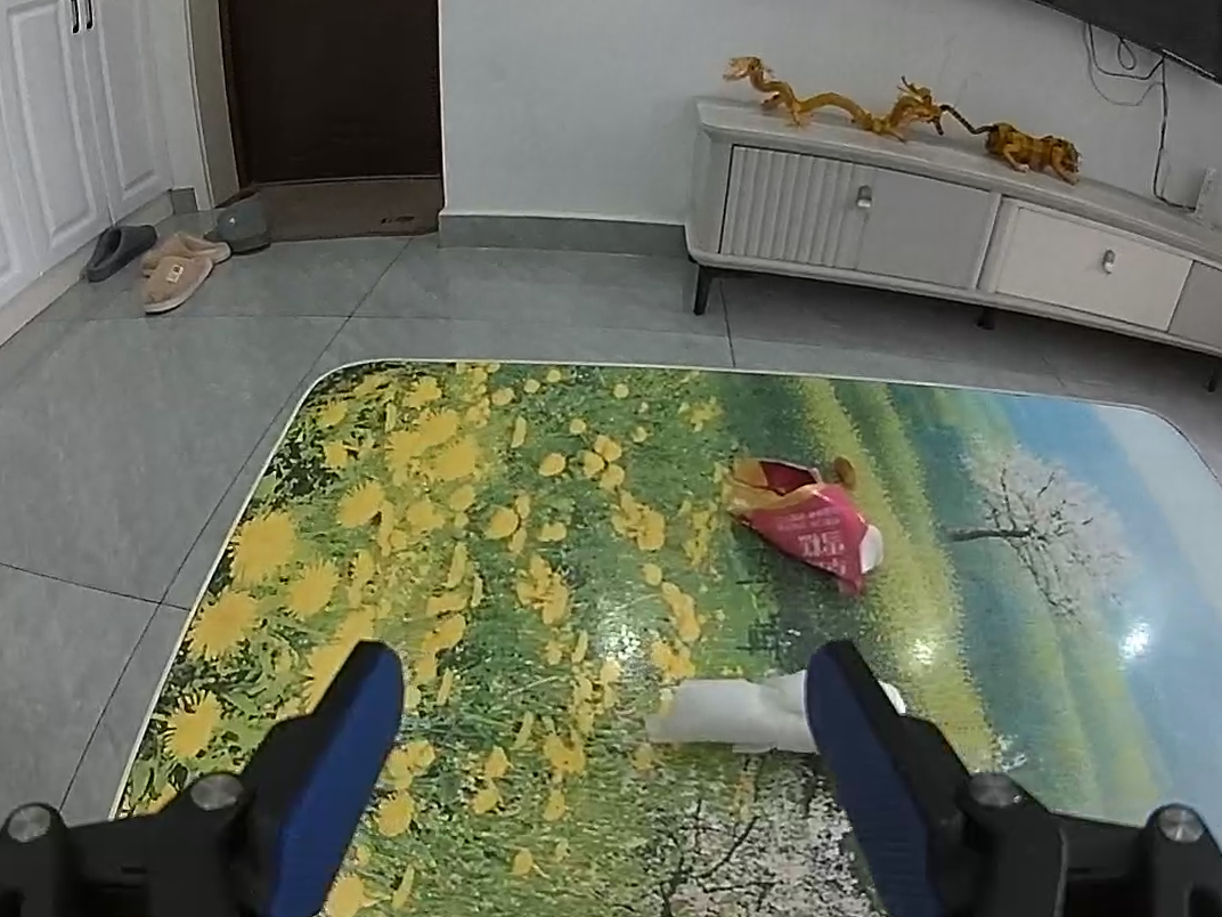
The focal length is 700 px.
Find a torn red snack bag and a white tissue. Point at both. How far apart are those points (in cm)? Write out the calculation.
Torn red snack bag: pixel (808, 516), depth ≈ 27.2 cm
White tissue: pixel (732, 712), depth ≈ 20.7 cm
Gap in the image plane ≈ 7.0 cm
Depth gap = 27.2 - 20.7 = 6.5 cm
Total distance = √(gap in the image plane² + depth gap²) = √(7.0² + 6.5²) = 9.6 cm
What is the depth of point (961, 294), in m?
1.36
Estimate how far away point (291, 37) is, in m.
1.85
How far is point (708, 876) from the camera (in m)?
0.18
